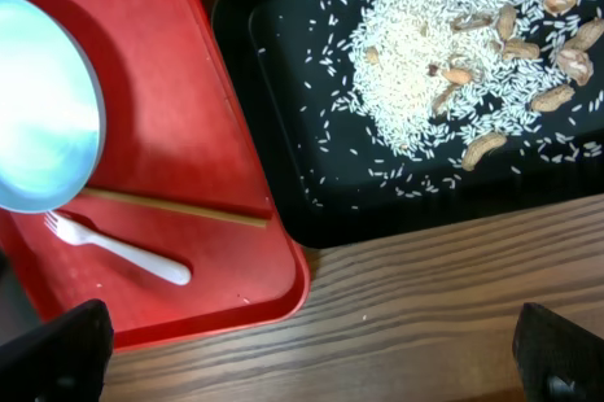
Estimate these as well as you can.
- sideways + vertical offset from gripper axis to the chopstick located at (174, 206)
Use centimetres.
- left by 12.0cm / down by 11.0cm
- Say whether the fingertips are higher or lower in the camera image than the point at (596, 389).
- higher
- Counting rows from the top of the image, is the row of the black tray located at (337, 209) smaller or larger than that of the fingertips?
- smaller
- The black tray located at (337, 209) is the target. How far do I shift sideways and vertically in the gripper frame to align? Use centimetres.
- right by 1.8cm / down by 9.5cm
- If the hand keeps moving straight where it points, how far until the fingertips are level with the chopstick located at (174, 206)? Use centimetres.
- 24.3cm
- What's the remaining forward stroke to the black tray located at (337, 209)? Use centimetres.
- 21.5cm
